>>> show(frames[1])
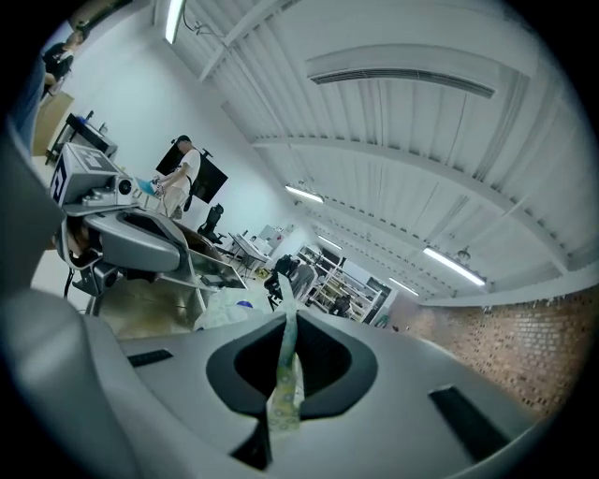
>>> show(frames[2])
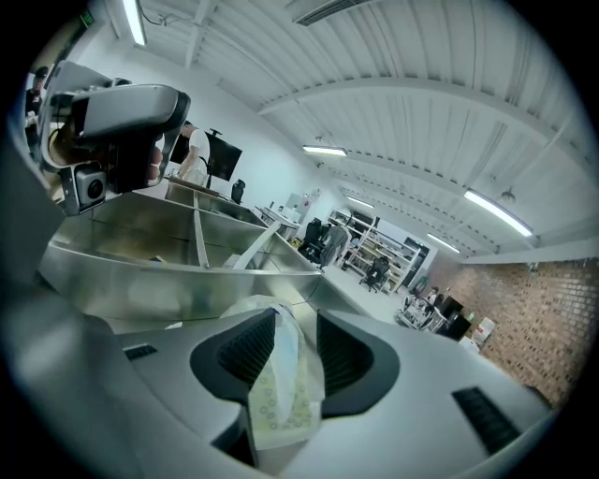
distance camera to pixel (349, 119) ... 1.74 m
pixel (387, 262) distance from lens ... 3.50 m
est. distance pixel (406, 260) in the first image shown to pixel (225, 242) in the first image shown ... 4.70 m
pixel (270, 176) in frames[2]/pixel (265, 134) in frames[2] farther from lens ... pixel (270, 176) in frames[2]
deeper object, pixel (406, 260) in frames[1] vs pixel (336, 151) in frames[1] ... pixel (406, 260) in frames[1]
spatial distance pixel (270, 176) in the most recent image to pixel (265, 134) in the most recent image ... 1.02 m
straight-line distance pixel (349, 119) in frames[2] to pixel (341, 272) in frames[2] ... 3.68 m
